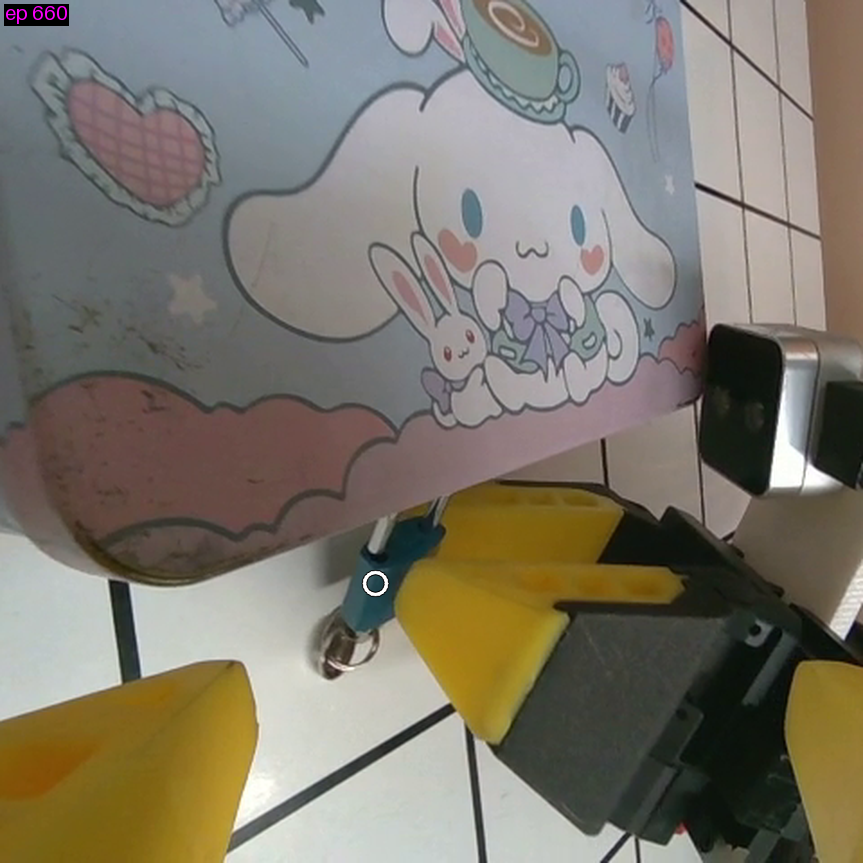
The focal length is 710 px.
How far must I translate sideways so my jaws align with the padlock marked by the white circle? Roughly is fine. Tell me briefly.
About 35 mm to the left, I think.
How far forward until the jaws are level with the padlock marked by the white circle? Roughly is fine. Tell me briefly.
The padlock marked by the white circle is 71 mm ahead.
